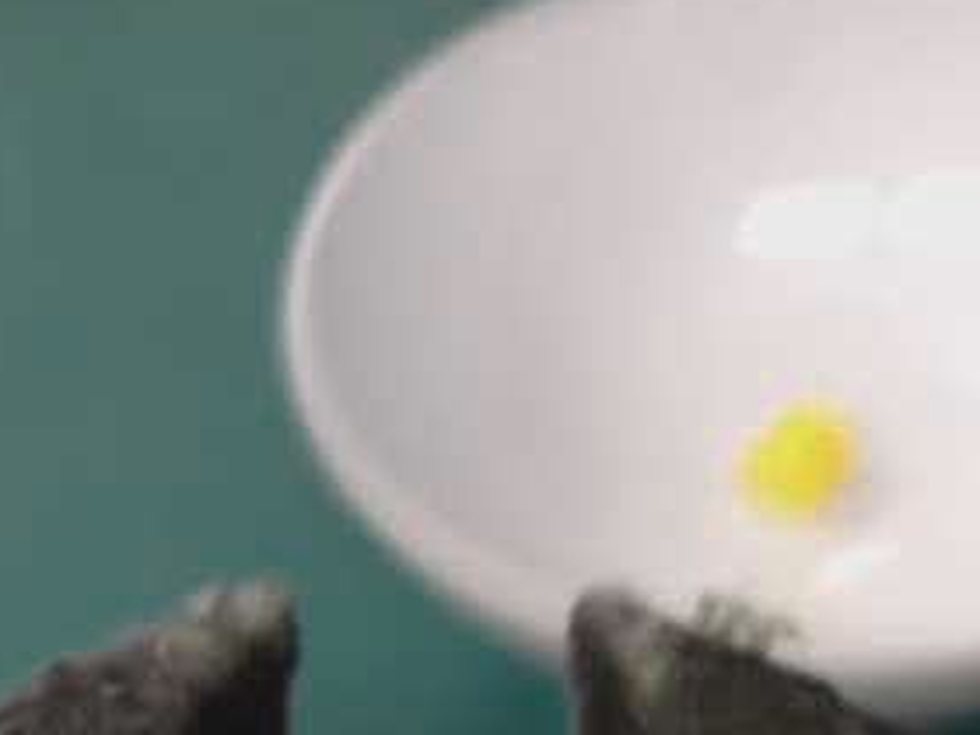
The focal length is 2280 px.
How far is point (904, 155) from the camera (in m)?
0.380
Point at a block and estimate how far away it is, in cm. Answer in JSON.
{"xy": [796, 456], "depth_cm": 35.2}
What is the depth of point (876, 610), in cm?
34.7
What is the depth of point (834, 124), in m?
0.381
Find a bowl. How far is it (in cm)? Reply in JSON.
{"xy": [516, 295], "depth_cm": 37.3}
